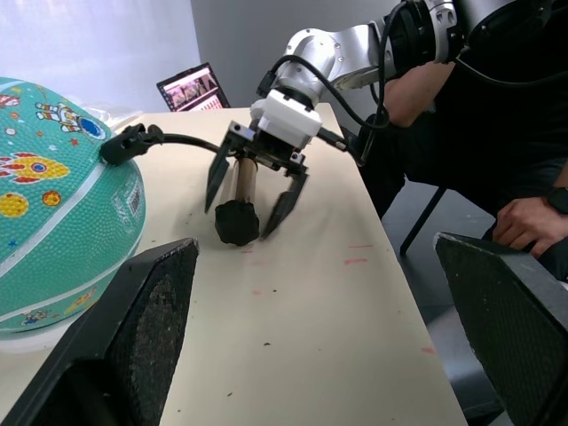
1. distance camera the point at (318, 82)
I'd say 11.9 inches.
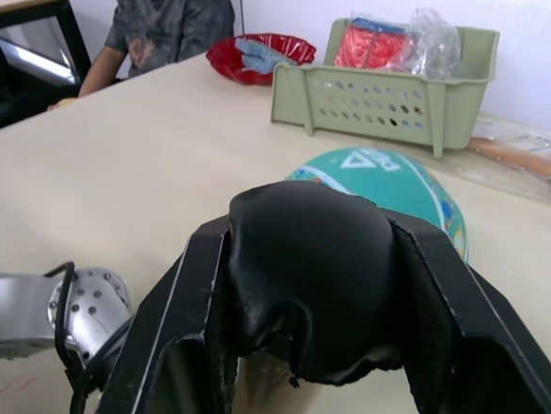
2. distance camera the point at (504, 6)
I'd say 23.4 inches.
